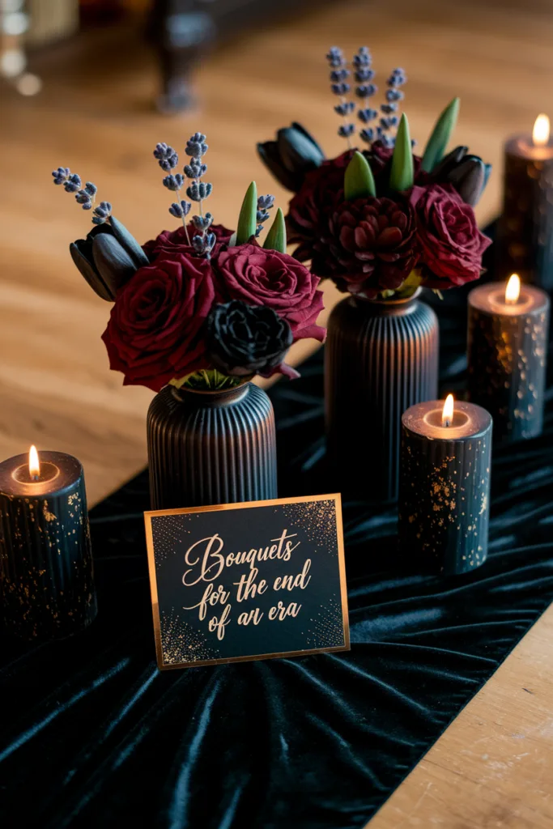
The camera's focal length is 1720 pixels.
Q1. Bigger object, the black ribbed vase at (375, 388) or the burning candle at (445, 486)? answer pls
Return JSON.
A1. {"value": "black ribbed vase"}

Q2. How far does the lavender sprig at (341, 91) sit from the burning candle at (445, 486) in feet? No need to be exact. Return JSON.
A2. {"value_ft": 1}

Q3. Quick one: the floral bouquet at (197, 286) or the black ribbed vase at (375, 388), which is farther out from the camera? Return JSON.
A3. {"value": "black ribbed vase"}

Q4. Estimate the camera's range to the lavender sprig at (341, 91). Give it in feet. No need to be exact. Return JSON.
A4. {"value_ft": 5}

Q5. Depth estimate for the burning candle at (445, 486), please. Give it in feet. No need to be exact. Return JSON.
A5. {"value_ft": 4}

